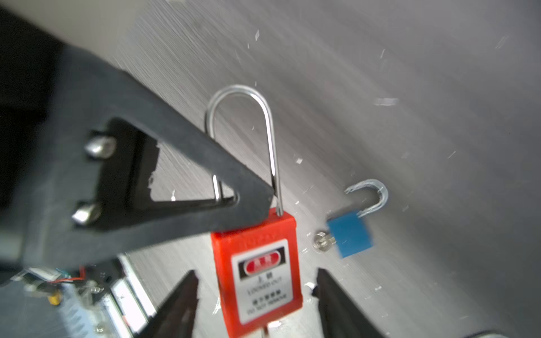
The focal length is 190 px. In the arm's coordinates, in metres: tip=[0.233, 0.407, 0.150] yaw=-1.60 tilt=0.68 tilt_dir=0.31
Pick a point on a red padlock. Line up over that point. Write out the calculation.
Red padlock: at (257, 272)
Spot straight below the gripper: (256, 279)
Gap right in the image ≈ 0.003 m
Gap up in the image ≈ 0.006 m
Image right, in the arm's axes = (cos(yaw), sin(yaw)) = (cos(-1.60), sin(-1.60)) = (-0.029, -1.000)
Image up, in the arm's axes = (-sin(yaw), cos(yaw)) = (1.000, -0.029)
Move = gap right × image right + gap up × image up = 0.003 × (-0.029, -1.000) + 0.006 × (1.000, -0.029) = (0.006, -0.003) m
Target = tip + move = (0.233, 0.407) + (0.006, -0.003) = (0.239, 0.404) m
Distance to move = √(0.006² + (-0.003)²) = 0.007 m
Lined up to begin with (within 0.02 m)? 0.007 < 0.02, so yes
